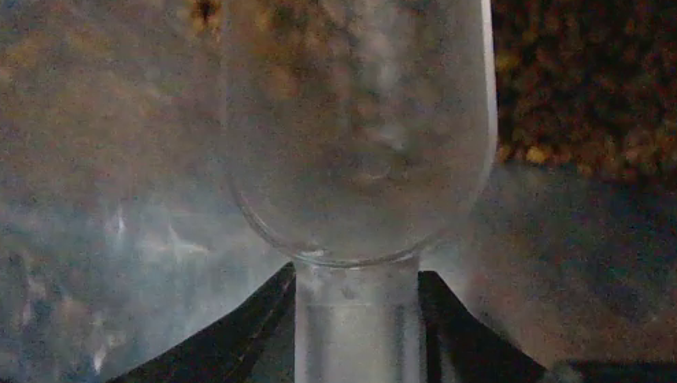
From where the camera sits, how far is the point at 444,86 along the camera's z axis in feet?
0.413

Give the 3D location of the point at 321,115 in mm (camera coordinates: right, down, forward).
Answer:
(-3, -16, 125)

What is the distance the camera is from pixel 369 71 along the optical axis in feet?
0.410

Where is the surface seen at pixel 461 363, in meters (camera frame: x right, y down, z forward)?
(0.018, 0.024, 0.082)

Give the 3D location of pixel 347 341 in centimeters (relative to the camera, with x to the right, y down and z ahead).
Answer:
(0.2, 2.5, 9.9)

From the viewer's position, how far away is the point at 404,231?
4.78 inches

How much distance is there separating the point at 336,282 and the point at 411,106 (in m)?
0.040

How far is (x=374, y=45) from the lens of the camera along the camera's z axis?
0.410 ft

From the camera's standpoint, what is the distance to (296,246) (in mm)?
122

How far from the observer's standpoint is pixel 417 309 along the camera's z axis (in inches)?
4.24

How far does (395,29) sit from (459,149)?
2.9cm

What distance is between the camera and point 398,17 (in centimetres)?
12.5

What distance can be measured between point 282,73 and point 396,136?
2.8 centimetres

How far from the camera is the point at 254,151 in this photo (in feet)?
0.421

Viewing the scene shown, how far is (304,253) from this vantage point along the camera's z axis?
0.122 meters
